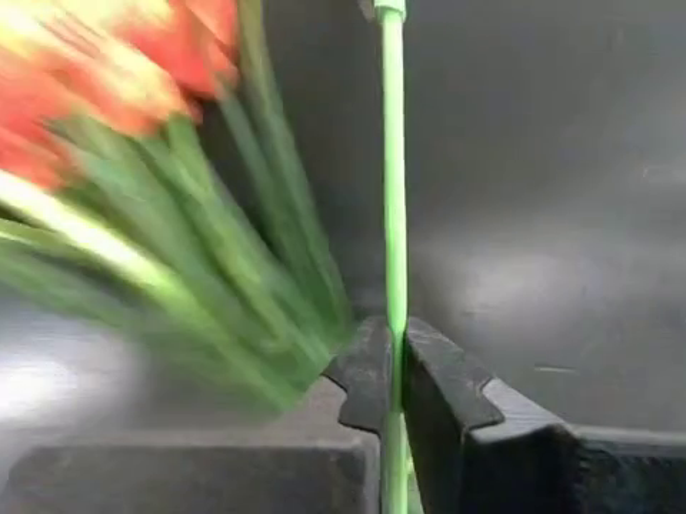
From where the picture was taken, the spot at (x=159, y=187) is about 12.8 cm away.
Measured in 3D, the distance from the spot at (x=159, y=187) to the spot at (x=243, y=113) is 3.2 cm.
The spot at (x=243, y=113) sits 13.5 cm from the camera.
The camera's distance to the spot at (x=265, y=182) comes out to 13.5 cm.
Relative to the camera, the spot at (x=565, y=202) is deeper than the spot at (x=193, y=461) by 11.3 cm.
